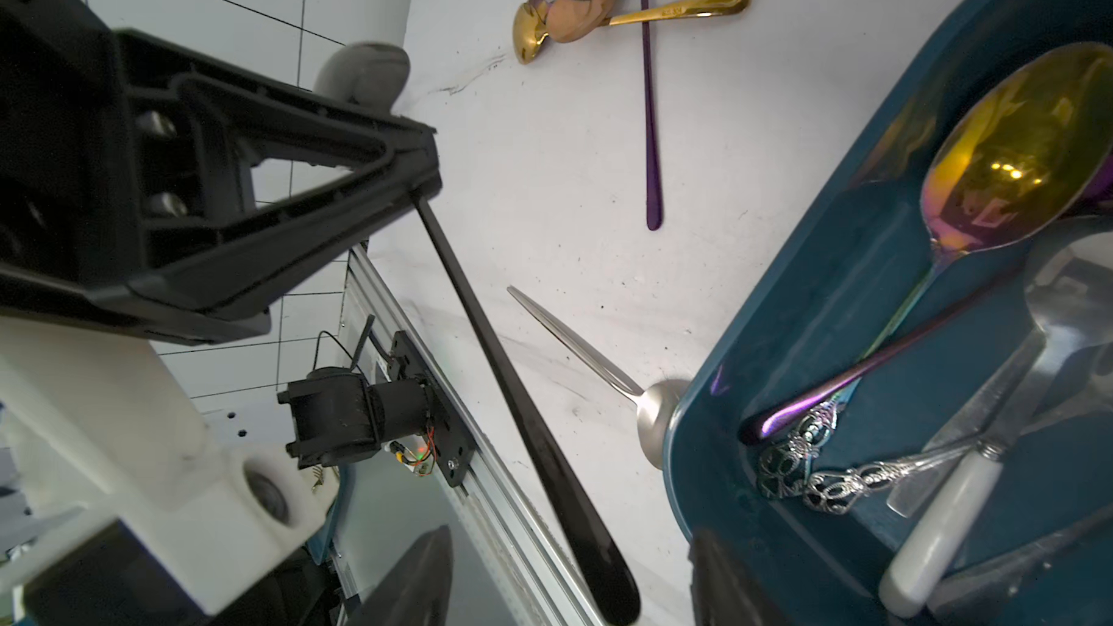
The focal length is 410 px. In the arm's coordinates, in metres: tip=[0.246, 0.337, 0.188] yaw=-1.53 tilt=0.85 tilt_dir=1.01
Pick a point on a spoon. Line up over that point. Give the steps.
Spoon: pixel (656, 402)
Spot straight below the gripper: (783, 418)
Error right in the image ≈ -0.080 m
Error up in the image ≈ -0.006 m (measured in the arm's xy plane; from this camera angle, the point appears above the landing spot)
Image right, in the arm's axes = (cos(yaw), sin(yaw)) = (cos(-1.53), sin(-1.53)) = (0.041, -0.999)
Image up, in the arm's axes = (-sin(yaw), cos(yaw)) = (0.999, 0.041)
Move = error right × image right + error up × image up = -0.080 × (0.041, -0.999) + (-0.006) × (0.999, 0.041) = (-0.009, 0.080) m
Target = tip + move = (0.246, 0.337) + (-0.009, 0.080) = (0.237, 0.417) m
Length of the move = √((-0.009)² + 0.080²) = 0.081 m
Lined up before the move (within 0.02 m)? 0.081 ≥ 0.02, so no
